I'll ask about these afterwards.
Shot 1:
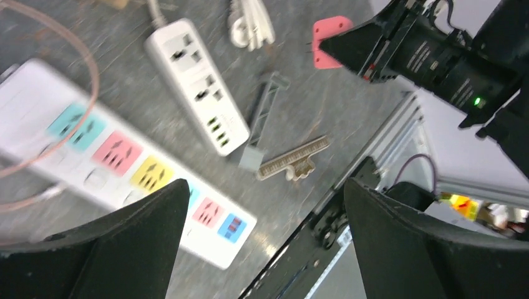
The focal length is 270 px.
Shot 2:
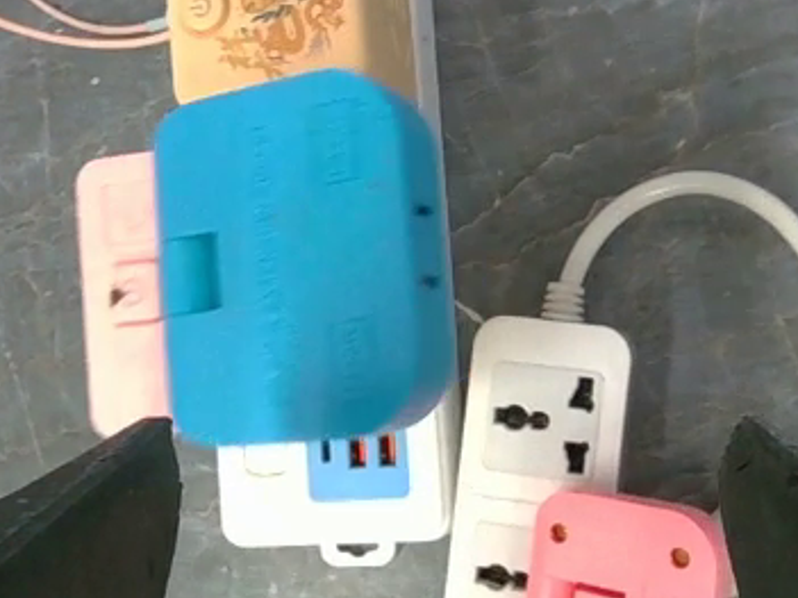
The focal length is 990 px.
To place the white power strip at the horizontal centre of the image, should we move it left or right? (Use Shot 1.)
right
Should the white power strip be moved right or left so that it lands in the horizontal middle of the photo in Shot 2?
left
